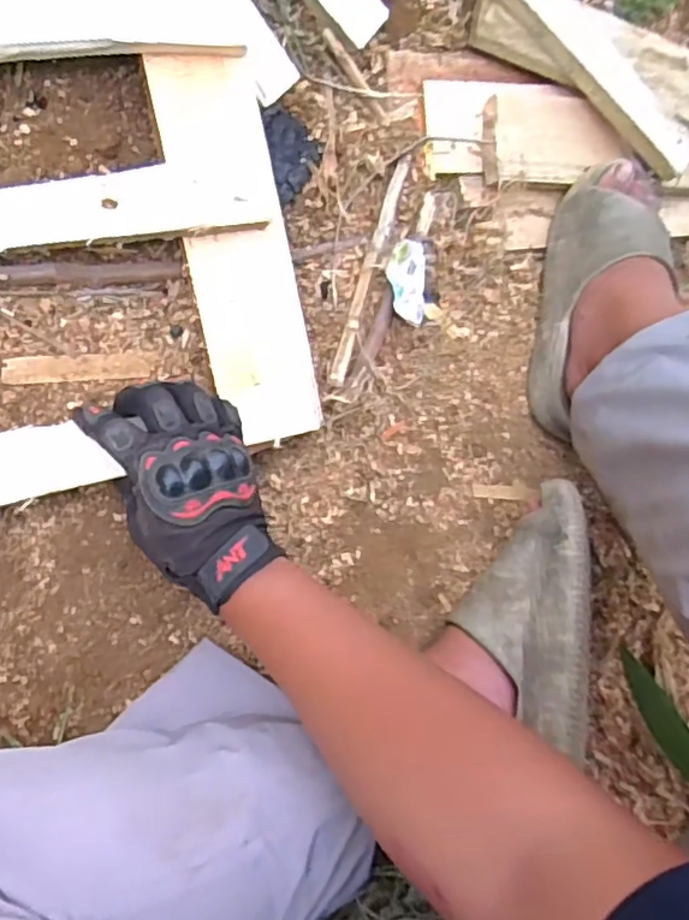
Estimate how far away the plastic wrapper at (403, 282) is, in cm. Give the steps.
Opposite edges: (410, 238), (409, 324)
Physical span ≈ 8.1 cm
Span in pixels = √((410 − 409)² + (324 − 238)²) = 86 px
Focal length ≈ 690 px
Distance = focal length × physical span / span in pixels = 690 × 8.1 / 86 = 65.0 cm
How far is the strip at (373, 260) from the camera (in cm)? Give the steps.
Opposite edges: (406, 153), (331, 393)
Physical span ≈ 23.6 cm
Span in pixels = √((406 − 331)² + (393 − 153)²) = 251 px
Distance = focal length × physical span / span in pixels = 690 × 23.6 / 251 = 64.9 cm
